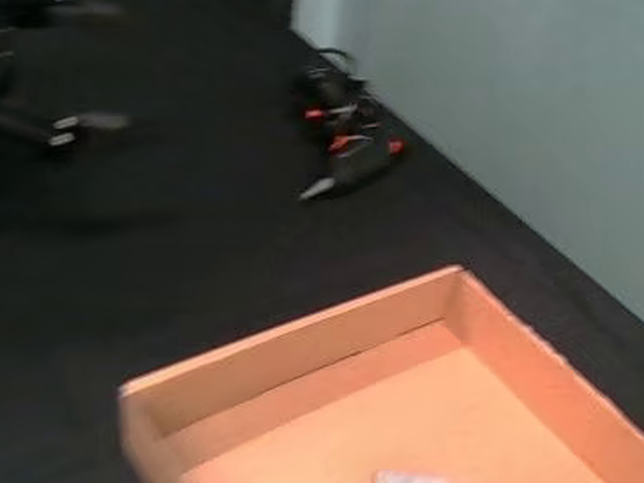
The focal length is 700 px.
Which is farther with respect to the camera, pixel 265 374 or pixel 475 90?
pixel 475 90

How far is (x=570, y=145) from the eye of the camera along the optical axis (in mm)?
807

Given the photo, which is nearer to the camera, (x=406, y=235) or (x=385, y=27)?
(x=406, y=235)

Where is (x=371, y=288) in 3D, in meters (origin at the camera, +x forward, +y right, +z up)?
(0.433, 0.031, -0.030)

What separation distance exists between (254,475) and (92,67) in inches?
15.66

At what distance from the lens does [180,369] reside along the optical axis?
304 millimetres

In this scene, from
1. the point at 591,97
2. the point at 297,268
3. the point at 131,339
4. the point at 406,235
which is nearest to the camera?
the point at 131,339

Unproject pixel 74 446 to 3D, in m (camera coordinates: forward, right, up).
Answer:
(0.309, -0.109, -0.091)

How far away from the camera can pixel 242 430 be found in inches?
12.94

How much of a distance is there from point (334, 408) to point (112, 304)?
0.133 m

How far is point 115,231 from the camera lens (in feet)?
1.409

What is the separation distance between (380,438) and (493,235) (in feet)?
0.705

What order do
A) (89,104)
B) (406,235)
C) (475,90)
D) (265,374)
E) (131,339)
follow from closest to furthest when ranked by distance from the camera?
1. (265,374)
2. (131,339)
3. (406,235)
4. (89,104)
5. (475,90)

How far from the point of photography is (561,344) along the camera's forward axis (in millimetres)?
422

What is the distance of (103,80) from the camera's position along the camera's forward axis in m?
0.571

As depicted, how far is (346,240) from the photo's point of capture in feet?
1.530

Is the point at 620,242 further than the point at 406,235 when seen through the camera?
Yes

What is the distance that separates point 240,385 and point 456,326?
0.142 m

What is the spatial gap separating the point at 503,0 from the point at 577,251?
1.048ft

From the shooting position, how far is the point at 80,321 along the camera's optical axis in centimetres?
36.8

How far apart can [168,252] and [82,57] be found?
25.8 cm

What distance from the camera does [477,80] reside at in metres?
0.916

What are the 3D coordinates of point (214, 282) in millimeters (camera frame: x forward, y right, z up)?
(410, -62, -25)
